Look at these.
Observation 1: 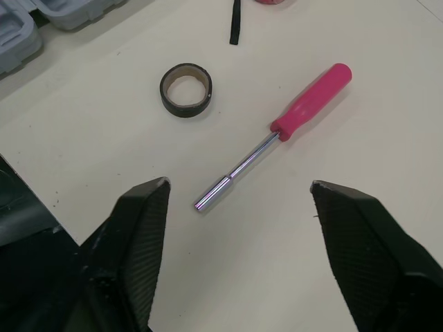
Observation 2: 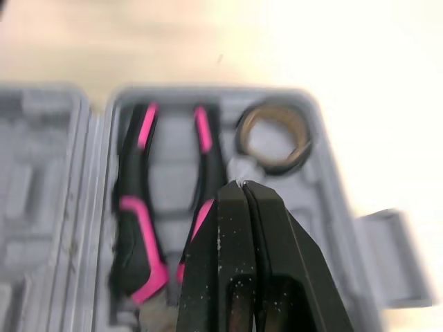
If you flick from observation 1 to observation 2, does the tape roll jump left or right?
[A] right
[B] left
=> A
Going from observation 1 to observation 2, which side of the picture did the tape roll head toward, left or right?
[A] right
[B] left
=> A
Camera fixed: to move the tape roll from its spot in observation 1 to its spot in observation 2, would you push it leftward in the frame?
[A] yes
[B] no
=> B
